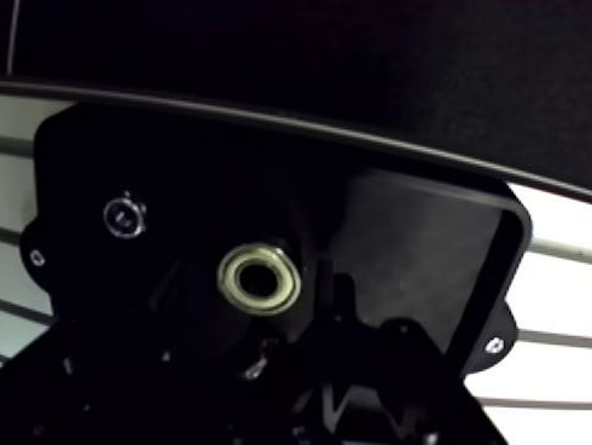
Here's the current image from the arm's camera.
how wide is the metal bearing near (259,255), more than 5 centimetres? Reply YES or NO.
NO

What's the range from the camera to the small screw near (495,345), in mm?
204

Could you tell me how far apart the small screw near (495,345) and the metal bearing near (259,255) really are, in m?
0.116

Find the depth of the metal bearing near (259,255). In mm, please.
179

